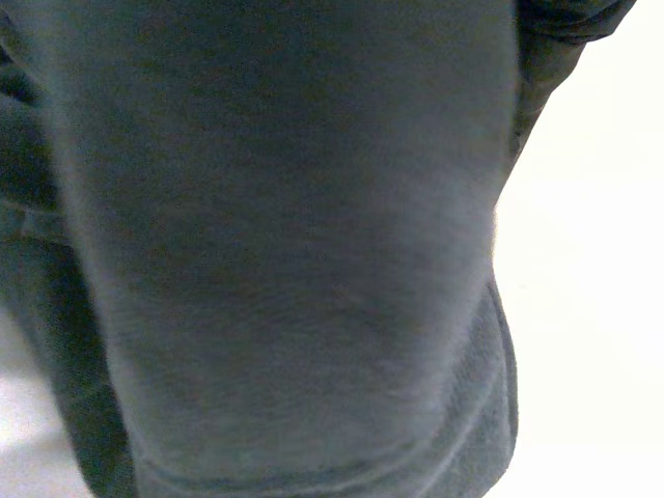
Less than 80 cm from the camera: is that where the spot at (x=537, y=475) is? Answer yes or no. yes
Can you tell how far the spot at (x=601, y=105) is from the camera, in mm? 540 mm
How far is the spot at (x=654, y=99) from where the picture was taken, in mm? 516 mm
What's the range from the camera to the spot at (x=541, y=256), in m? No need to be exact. 0.55 m
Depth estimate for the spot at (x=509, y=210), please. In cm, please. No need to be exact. 58 cm
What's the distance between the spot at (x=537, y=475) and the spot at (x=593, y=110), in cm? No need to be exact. 49 cm
